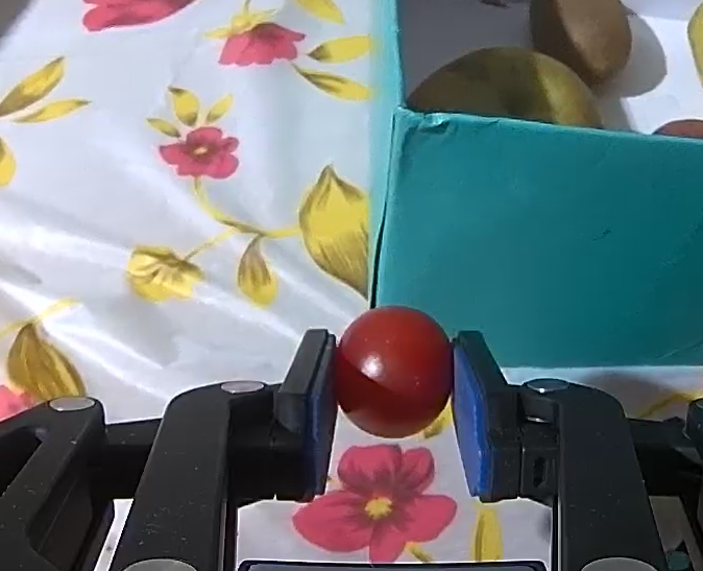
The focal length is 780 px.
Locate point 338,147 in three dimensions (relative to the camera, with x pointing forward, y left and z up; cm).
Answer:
(29.9, 0.5, 5.3)

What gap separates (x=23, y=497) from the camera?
0.249 ft

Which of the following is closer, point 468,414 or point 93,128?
point 468,414

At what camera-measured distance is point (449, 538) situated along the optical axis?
214mm

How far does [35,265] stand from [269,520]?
122 millimetres

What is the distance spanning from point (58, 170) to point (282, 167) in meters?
0.088

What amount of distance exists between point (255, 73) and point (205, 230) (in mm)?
86

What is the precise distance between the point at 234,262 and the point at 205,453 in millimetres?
183

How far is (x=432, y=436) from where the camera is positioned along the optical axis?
232 mm

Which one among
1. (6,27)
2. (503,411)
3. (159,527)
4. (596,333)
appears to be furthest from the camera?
(6,27)

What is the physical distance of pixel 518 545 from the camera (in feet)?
0.699

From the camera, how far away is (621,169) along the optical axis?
162mm

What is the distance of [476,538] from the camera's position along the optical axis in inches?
8.45

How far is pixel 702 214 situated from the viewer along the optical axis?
174mm

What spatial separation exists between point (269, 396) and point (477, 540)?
13.0 cm

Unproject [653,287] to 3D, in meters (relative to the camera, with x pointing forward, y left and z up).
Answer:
(0.200, -0.081, -0.002)

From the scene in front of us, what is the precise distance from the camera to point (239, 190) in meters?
0.285

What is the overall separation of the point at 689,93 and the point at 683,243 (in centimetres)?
17.5

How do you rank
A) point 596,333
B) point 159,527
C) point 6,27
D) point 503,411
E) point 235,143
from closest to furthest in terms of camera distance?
point 159,527
point 503,411
point 596,333
point 235,143
point 6,27

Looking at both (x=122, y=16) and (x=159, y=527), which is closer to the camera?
(x=159, y=527)

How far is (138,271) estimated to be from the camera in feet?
0.858

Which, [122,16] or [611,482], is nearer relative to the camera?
[611,482]

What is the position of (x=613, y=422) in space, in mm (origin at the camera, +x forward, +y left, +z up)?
(93, -32, -18)
